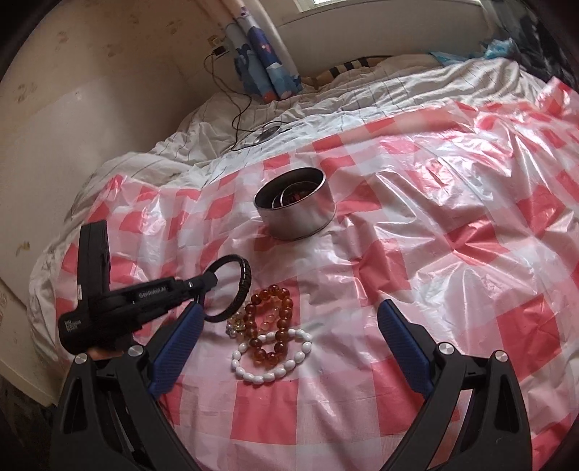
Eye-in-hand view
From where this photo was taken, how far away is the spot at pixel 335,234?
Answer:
24.3 centimetres
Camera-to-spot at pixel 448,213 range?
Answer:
18.7 centimetres
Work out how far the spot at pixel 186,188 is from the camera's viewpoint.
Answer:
54.0 centimetres
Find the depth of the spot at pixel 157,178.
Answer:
51.9 centimetres
